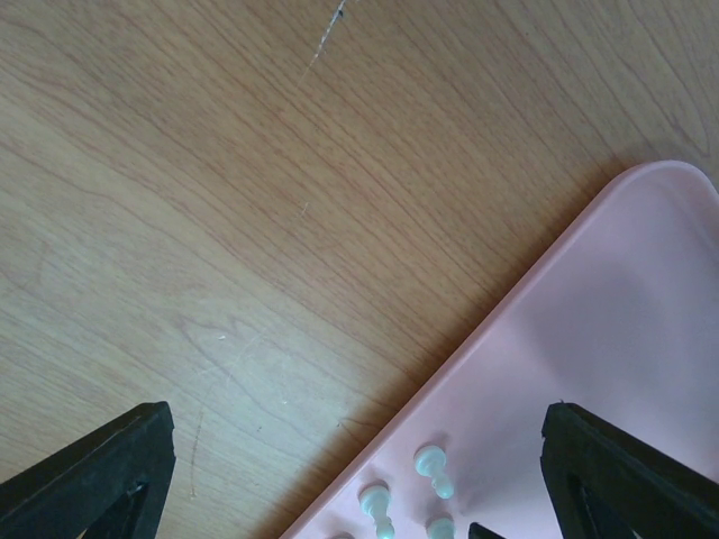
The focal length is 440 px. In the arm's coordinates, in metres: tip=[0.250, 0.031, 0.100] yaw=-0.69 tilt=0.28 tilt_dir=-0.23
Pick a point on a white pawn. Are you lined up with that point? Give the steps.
White pawn: at (430, 459)
Where the gripper would land: (304, 291)
Gap right in the image ~ 0.056 m
Gap up in the image ~ -0.088 m
Image right, in the arm's axes = (cos(yaw), sin(yaw)) = (cos(-0.69), sin(-0.69)) = (0.771, -0.637)
Image up, in the arm's axes = (-sin(yaw), cos(yaw)) = (0.637, 0.771)
Move = gap right * image right + gap up * image up = 0.056 * (0.771, -0.637) + (-0.088) * (0.637, 0.771) = (-0.013, -0.104) m
New position = tip + move = (0.250, 0.031) + (-0.013, -0.104) = (0.237, -0.073) m
Distance to move = sqrt((-0.013)**2 + (-0.104)**2) = 0.105 m
Lined up (within 0.02 m)? 0.105 >= 0.02, so no
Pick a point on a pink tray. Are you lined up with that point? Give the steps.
Pink tray: at (608, 328)
Where the gripper would land: (304, 291)
Gap right in the image ~ 0.150 m
Gap up in the image ~ -0.032 m
Image right, in the arm's axes = (cos(yaw), sin(yaw)) = (cos(-0.69), sin(-0.69)) = (0.771, -0.637)
Image up, in the arm's axes = (-sin(yaw), cos(yaw)) = (0.637, 0.771)
Move = gap right * image right + gap up * image up = 0.150 * (0.771, -0.637) + (-0.032) * (0.637, 0.771) = (0.095, -0.120) m
New position = tip + move = (0.250, 0.031) + (0.095, -0.120) = (0.345, -0.089) m
Distance to move = sqrt(0.095**2 + (-0.120)**2) = 0.153 m
Lined up (within 0.02 m)? 0.153 >= 0.02, so no
